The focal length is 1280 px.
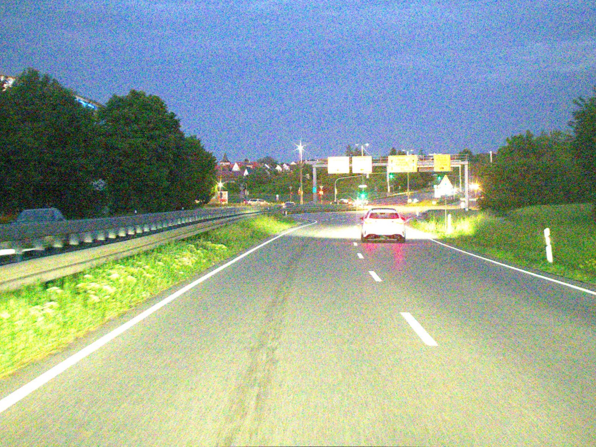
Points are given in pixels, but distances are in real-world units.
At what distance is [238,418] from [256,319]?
7812 mm

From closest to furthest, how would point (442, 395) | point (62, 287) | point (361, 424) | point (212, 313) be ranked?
point (361, 424), point (442, 395), point (62, 287), point (212, 313)

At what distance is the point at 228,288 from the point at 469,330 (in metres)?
8.12

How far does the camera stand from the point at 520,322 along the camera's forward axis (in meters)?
16.6

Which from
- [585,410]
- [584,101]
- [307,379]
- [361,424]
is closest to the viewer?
[361,424]

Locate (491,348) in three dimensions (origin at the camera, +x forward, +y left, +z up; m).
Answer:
(13.49, -2.05, -1.31)

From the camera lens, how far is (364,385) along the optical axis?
421 inches

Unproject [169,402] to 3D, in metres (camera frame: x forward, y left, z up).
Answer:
(9.73, 0.98, -1.36)

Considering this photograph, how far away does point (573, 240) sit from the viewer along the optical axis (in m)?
40.8

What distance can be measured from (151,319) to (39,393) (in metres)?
6.49

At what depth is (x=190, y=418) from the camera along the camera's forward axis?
9011 millimetres

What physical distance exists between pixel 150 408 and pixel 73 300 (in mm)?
5656

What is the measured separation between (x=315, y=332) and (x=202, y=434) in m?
6.69

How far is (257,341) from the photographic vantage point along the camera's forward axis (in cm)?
1417

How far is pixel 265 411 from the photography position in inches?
366

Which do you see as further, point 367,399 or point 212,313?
point 212,313

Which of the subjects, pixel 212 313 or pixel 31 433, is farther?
pixel 212 313

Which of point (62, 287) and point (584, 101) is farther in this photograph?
point (584, 101)

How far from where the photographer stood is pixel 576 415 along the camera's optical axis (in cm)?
931

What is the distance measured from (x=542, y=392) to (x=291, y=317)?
697 centimetres

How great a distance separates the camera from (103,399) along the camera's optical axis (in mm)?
9787

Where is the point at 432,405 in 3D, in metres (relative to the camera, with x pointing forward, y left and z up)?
(9.71, -1.02, -1.38)

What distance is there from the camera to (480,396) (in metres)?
10.2
